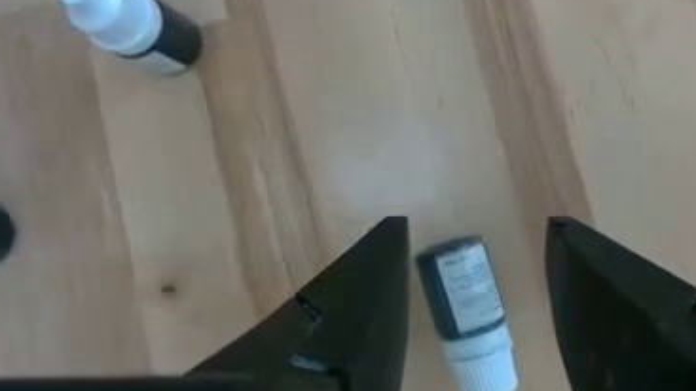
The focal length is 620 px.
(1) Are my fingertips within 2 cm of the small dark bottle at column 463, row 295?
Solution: no
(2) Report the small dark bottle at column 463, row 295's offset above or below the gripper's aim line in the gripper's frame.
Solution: 3.4 cm down
